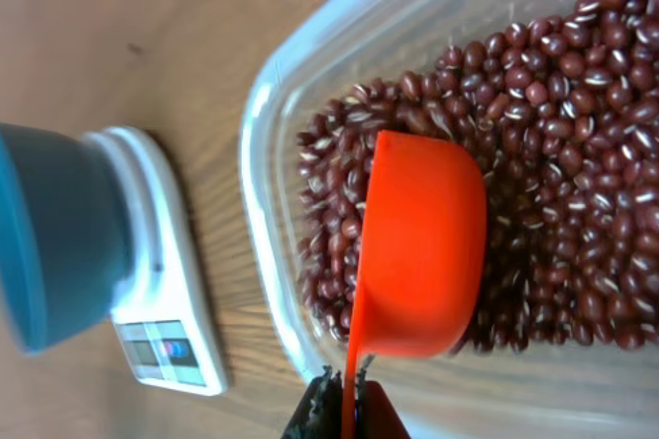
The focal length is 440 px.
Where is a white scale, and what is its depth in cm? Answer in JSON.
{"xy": [161, 316], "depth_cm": 34.4}
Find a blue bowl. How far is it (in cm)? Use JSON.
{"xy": [46, 189], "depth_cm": 26.0}
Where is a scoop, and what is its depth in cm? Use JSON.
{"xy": [424, 218], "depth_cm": 10.2}
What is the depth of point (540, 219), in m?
0.129
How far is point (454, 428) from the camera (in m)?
0.198
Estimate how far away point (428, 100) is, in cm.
13.3
